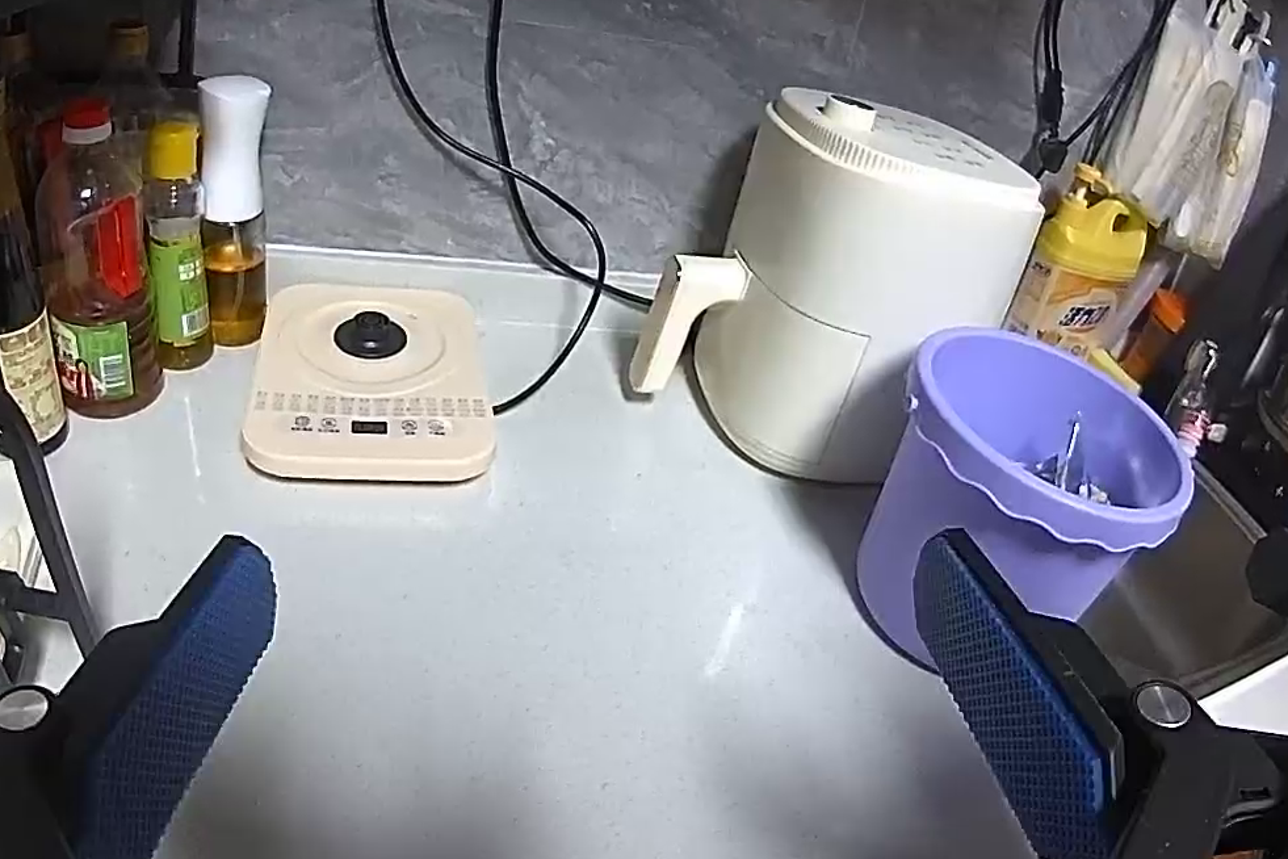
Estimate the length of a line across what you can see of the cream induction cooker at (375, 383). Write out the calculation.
Actual size ≈ 16.8 cm
Endpoints: (254, 379), (486, 387)
Size in the image = sqrt((486 - 254)^2 + (387 - 379)^2) = 232 px
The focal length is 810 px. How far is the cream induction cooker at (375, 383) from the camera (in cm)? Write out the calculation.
Depth = focal length * actual size / size in the image = 810 * 16.8 / 232 = 58.7 cm
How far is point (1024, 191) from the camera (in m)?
0.51
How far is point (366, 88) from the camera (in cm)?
60.9
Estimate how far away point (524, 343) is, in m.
0.69
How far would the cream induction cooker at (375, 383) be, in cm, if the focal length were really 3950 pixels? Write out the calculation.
Depth = focal length * actual size / size in the image = 3950 * 16.8 / 232 = 286.0 cm
